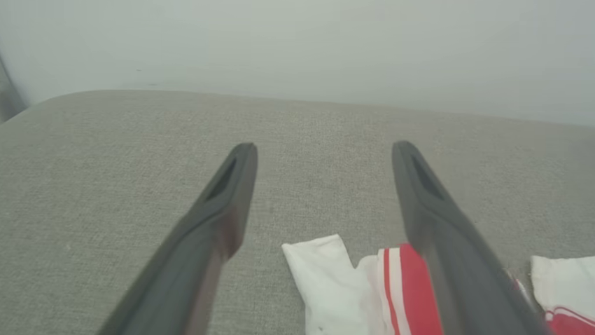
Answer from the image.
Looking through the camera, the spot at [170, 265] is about 7.0 centimeters away.
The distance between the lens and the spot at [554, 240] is 27.0 centimeters.
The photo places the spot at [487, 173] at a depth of 33.6 centimeters.
